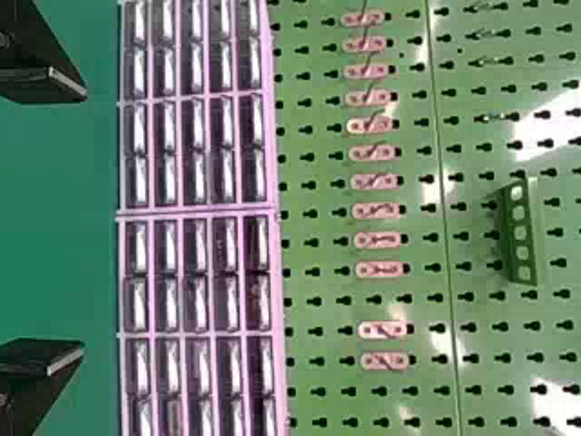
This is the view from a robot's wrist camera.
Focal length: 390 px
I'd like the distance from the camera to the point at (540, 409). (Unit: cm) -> About 64.2 centimetres.
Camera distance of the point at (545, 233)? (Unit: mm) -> About 671 millimetres.
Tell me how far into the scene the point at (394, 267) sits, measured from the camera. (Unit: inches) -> About 26.3 inches.
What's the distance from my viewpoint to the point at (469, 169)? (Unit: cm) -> About 68.6 centimetres.
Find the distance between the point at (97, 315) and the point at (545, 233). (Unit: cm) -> About 69.9 centimetres.
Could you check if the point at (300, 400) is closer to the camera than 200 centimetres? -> Yes.
